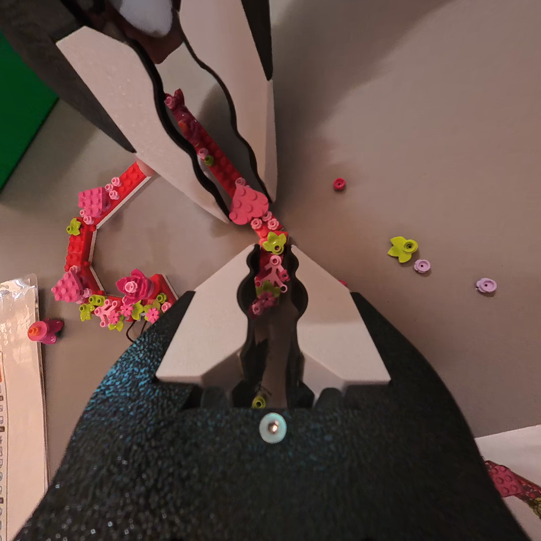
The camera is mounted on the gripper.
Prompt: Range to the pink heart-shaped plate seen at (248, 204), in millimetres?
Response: 146 millimeters.

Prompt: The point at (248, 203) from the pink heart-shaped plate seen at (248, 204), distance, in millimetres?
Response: 2 millimeters.

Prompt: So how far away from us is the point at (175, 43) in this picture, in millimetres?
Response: 126 millimeters.

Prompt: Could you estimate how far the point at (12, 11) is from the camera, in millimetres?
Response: 77 millimeters.

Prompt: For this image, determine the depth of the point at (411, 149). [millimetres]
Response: 142 millimeters.

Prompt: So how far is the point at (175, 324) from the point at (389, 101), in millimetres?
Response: 185 millimeters.

